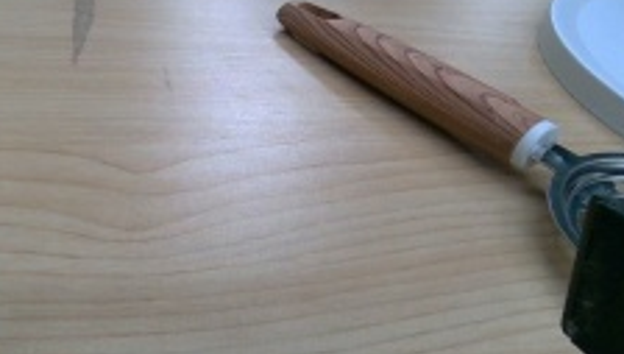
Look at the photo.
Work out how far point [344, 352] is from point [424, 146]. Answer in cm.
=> 9.7 centimetres.
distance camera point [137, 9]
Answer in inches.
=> 10.4 inches.
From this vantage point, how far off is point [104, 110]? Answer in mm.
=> 203 millimetres.
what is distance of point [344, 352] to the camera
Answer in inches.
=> 5.8 inches.
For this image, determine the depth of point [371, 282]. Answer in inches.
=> 6.6 inches.
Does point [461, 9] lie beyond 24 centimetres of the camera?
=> Yes.
